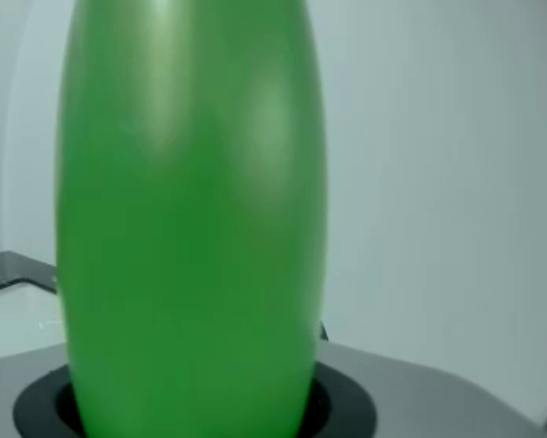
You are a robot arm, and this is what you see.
the point at 10,243 z-depth: 0.47 metres
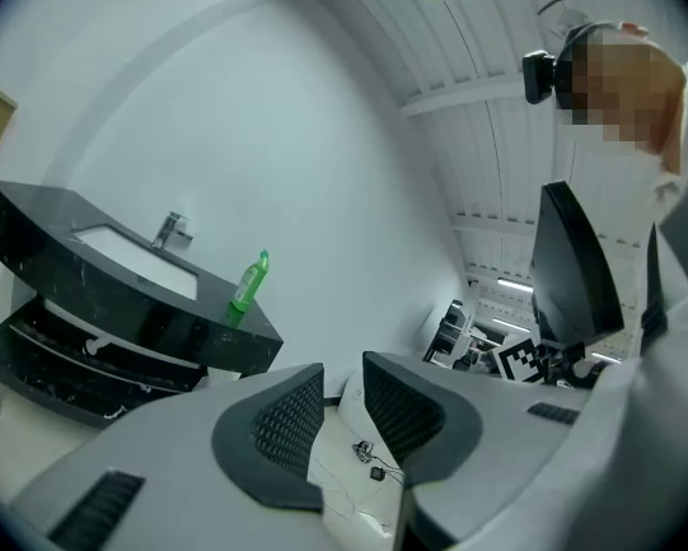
the bottle at 248,289 z-depth: 0.62 metres
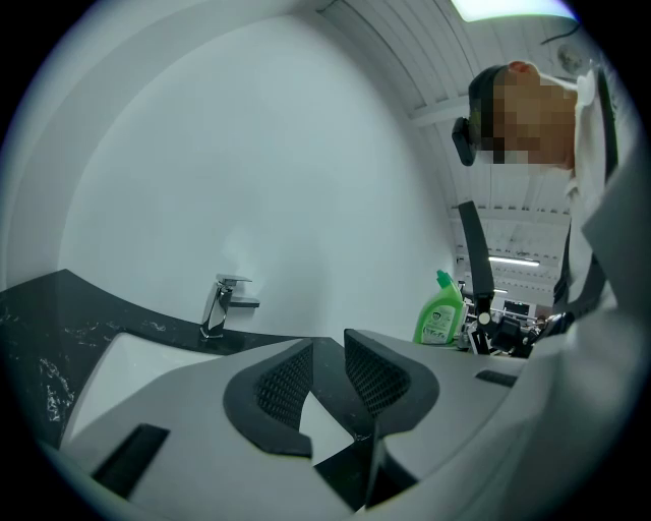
the point at 420,222 z-depth: 1.24 metres
